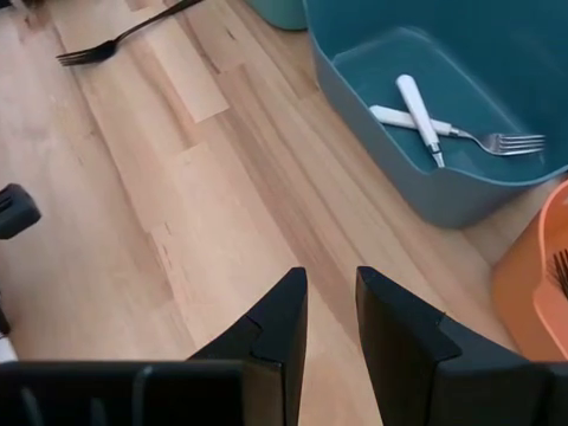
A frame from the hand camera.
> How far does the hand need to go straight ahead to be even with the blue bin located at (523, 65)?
298 millimetres.
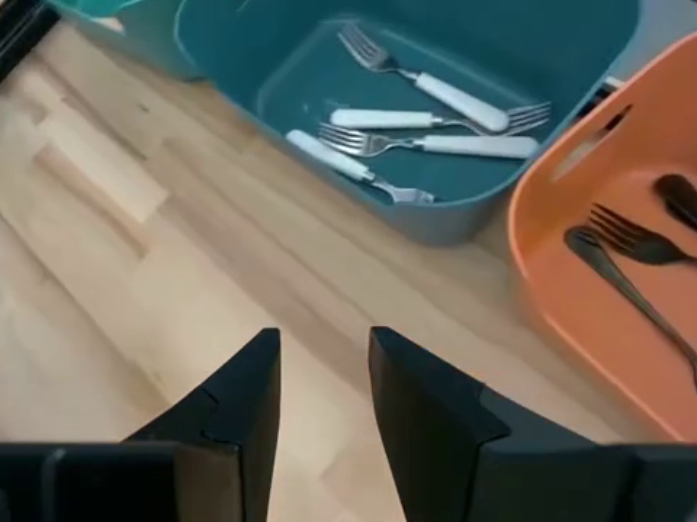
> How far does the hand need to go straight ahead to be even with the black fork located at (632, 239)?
214 millimetres.
